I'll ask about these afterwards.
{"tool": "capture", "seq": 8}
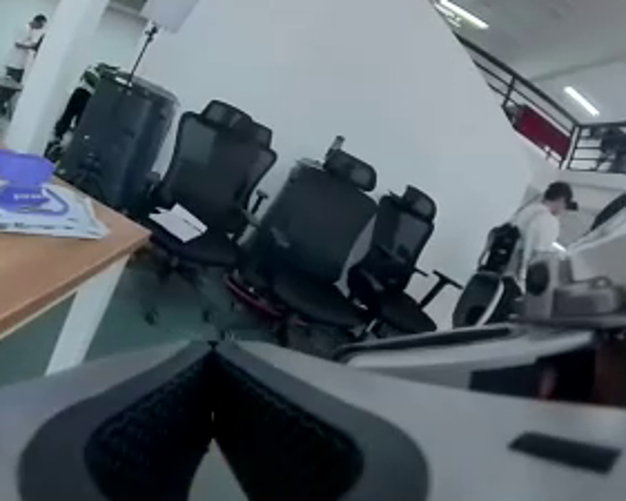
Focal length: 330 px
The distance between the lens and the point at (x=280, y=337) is 1.9 m.
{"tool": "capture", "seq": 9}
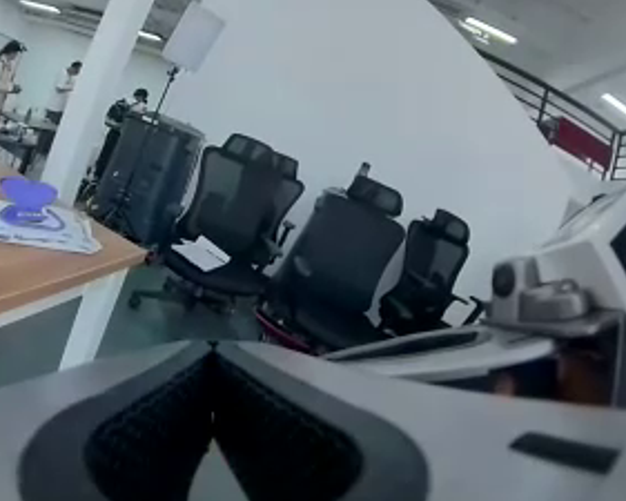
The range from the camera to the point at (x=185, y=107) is 2.7 m.
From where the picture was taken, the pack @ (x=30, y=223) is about 0.4 m away.
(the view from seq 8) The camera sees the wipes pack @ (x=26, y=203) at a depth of 0.3 m.
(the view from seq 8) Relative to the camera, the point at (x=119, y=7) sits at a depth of 3.6 m.
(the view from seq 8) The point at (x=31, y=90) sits 1.6 m from the camera.
